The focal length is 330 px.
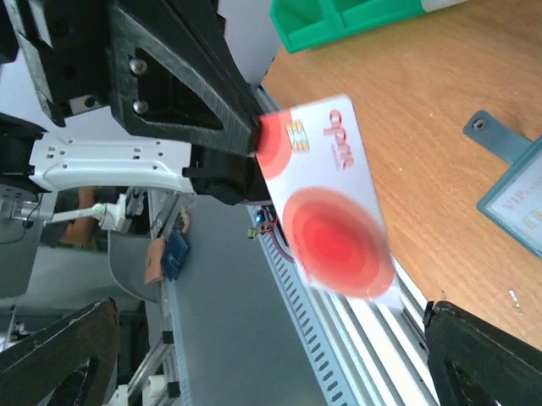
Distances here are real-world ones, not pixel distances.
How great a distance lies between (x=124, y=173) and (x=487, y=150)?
0.384m

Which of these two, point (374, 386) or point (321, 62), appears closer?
point (374, 386)

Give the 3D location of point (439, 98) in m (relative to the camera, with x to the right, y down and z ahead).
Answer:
(0.168, -0.100, 0.324)

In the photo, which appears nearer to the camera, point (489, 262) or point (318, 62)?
point (489, 262)

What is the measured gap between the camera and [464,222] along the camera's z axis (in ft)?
0.929

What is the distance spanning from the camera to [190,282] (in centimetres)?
72.4

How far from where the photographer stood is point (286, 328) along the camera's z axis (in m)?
0.440

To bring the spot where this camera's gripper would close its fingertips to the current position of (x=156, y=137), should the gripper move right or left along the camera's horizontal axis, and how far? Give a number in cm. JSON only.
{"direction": "left", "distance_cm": 5.6}

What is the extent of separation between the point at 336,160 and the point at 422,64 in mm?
299

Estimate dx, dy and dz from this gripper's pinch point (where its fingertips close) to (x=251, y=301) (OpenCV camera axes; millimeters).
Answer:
(-27, 124, 424)

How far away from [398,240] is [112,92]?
284mm

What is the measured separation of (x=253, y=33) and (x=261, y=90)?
0.115 meters

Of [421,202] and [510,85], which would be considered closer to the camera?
[510,85]

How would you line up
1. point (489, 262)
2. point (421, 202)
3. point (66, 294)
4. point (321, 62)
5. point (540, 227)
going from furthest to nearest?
point (66, 294) > point (321, 62) > point (421, 202) > point (489, 262) > point (540, 227)

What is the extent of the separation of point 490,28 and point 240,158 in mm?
292

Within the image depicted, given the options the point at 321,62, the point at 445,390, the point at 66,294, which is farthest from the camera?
the point at 66,294

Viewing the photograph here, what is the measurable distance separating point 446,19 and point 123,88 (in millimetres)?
334

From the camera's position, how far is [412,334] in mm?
304

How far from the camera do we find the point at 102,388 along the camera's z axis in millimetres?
86

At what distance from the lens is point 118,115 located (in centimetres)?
16.8

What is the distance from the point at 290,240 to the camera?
0.152 m

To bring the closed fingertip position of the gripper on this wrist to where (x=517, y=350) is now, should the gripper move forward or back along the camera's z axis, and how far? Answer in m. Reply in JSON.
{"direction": "back", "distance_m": 0.033}

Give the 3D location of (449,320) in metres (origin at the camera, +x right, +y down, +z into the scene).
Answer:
(0.044, 0.029, 0.080)

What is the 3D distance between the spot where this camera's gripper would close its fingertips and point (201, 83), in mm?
94

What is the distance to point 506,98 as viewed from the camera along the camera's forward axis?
274 millimetres

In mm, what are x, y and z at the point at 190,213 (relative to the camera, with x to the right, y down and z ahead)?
(-190, 32, 806)

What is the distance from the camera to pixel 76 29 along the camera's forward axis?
0.130 metres
